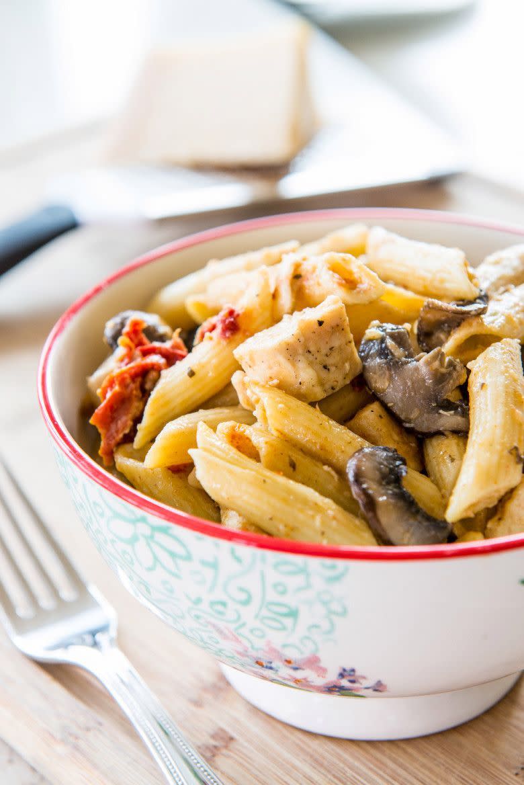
**Edge to edge, how wide is the brown mushroom slice at (413,380) (mm)?**
18 mm

**How far does the penne pasta at (328,439) lie from the point of view of this shot?
(1) 476 mm
(2) 272 mm
(3) 831 mm**
2

**how wide the cooked chicken piece at (304,353) is?
(1) 113 mm
(2) 25 mm
(3) 42 mm
(4) 69 mm**
2

**Quick check: how far is the block of parmesan cheese at (220,102) from the brown mushroom slice at (413,380)?
(1) 693 mm
(2) 301 mm
(3) 457 mm**
2

**What's the end-to-end length of the penne pasta at (328,439)?
(1) 49 mm
(2) 87 mm**
1

**Camera-to-block of parmesan cheese range?
(1) 1173 mm
(2) 118 mm
(3) 545 mm
(4) 253 mm**
3

